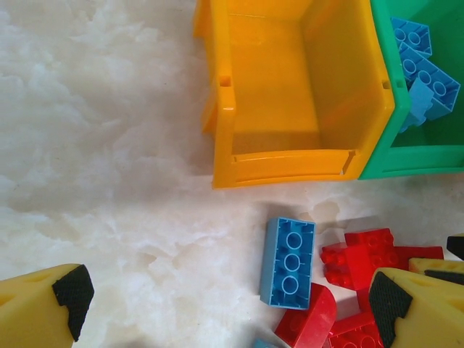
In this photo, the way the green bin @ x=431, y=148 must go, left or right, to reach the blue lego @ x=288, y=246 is left.
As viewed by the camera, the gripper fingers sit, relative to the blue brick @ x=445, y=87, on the left.
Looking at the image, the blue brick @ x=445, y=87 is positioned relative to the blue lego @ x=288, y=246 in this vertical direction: up.
